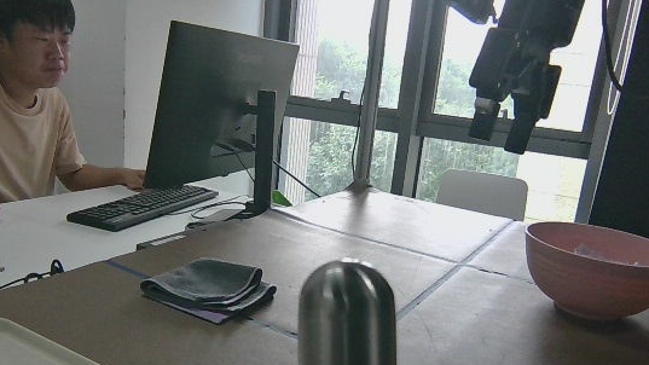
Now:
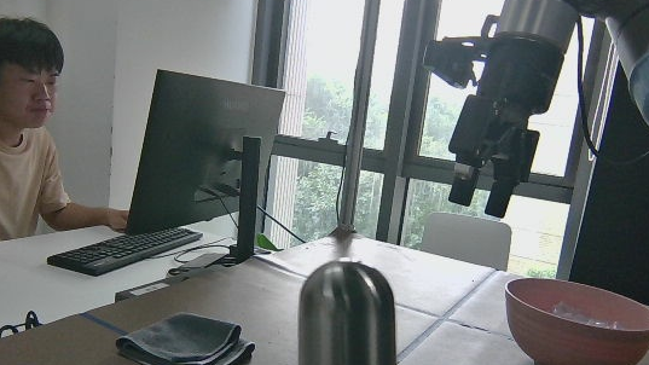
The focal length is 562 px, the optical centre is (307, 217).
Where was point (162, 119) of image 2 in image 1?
[177, 70]
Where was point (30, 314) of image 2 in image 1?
[55, 263]
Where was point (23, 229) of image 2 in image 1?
[41, 189]
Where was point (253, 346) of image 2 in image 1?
[274, 288]
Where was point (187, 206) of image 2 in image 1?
[204, 161]
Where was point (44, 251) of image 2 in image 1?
[63, 209]
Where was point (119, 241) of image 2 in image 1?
[136, 198]
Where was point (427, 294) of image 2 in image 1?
[444, 242]
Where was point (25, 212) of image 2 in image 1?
[42, 172]
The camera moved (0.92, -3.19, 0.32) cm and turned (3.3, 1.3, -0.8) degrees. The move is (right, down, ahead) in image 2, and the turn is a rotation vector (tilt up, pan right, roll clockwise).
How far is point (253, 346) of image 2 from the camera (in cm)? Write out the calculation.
In image 1: (274, 288)
Lens distortion: small
With the camera's turn undone = (274, 288) rotated by (-3.3, -1.3, 0.8) degrees = (260, 321)
Shift in y = 321 - 346 = -25 px
Pixels from centre = 321 - 217 = 104 px
Depth = (focal length * move down - pixels from centre * move ahead) / shift = (562 * (-3.19) - 104 * 0.32) / (-25) = (-1792.78 - 33.28) / (-25) = -1826.06 / (-25) = 73.0 cm
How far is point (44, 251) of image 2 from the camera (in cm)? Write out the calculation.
In image 1: (63, 209)
Lens distortion: small
With the camera's turn undone = (63, 209) rotated by (-3.3, -1.3, 0.8) degrees = (47, 238)
Shift in y = 238 - 251 = -13 px
Pixels from centre = 238 - 217 = 21 px
Depth = (focal length * move down - pixels from centre * move ahead) / shift = (562 * (-3.19) - 21 * 0.32) / (-13) = (-1792.78 - 6.72) / (-13) = -1799.5 / (-13) = 138.4 cm
